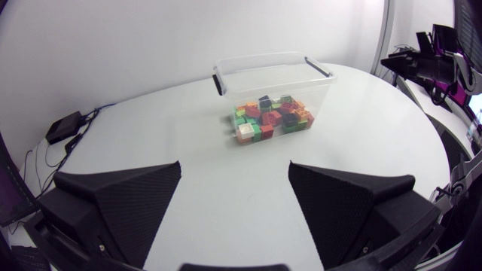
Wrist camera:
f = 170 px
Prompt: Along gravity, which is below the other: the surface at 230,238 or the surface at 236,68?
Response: The surface at 230,238

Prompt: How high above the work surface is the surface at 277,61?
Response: 0.155 meters

